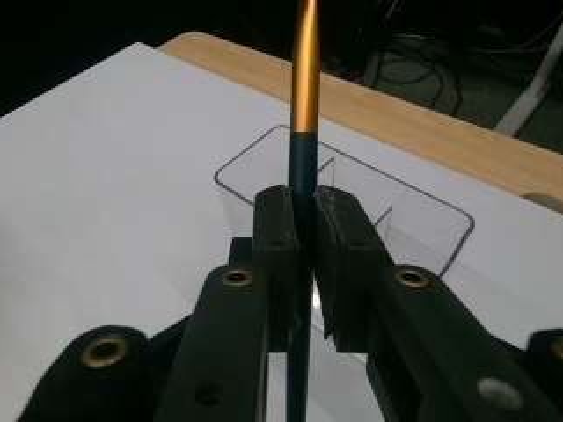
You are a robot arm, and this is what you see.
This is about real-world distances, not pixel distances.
* **pixel x=347, y=32 / pixel x=108, y=71 distance:** 1.4 m
* **pixel x=347, y=32 z-depth:** 1.7 m
* **farther from camera (pixel x=108, y=71 vs pixel x=493, y=58):** pixel x=493, y=58
* **depth order pixel x=380, y=20 vs pixel x=555, y=145 - farther:** pixel x=380, y=20
* **real distance pixel x=493, y=58 to pixel x=555, y=145:** 0.6 m
